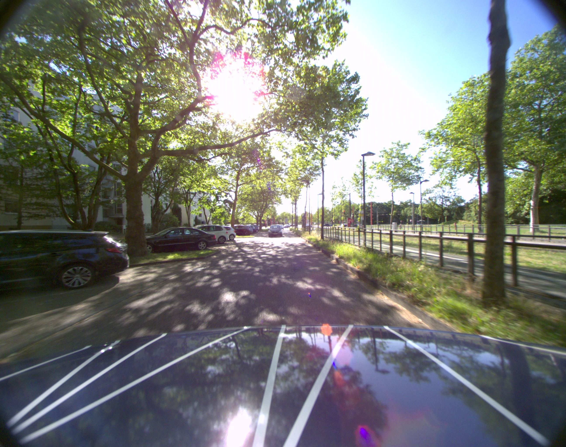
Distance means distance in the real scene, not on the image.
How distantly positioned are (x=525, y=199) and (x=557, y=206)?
8.63 m

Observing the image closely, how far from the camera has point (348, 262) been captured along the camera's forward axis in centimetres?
709

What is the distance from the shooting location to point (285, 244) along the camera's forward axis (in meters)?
16.4

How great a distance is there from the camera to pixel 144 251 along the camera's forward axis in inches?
332

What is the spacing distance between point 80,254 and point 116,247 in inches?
33.8

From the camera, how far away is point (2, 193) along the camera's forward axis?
14389 mm

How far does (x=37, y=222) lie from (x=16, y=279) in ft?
81.5

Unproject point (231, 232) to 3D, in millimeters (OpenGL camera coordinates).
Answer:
(-5317, -728, -20224)

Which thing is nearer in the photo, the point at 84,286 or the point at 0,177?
the point at 84,286

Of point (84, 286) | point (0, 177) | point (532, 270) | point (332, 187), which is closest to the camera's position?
point (84, 286)

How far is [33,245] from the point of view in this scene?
450 cm

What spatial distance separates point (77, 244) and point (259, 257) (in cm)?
666

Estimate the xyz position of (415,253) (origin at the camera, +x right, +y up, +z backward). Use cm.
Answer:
(544, -113, -824)

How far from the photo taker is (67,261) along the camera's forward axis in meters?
4.73

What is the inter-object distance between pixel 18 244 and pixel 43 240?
0.38 m

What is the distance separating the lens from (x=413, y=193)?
2159 centimetres

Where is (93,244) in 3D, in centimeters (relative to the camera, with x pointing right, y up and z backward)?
(-492, -49, -513)

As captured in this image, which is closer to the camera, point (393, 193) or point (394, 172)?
point (394, 172)

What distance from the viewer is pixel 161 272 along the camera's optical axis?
7182 millimetres

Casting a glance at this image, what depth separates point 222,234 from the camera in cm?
1635

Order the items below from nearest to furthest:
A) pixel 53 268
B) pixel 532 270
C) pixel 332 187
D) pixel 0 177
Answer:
pixel 53 268
pixel 532 270
pixel 0 177
pixel 332 187

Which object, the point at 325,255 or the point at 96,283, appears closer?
the point at 96,283

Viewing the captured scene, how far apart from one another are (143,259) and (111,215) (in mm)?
30336
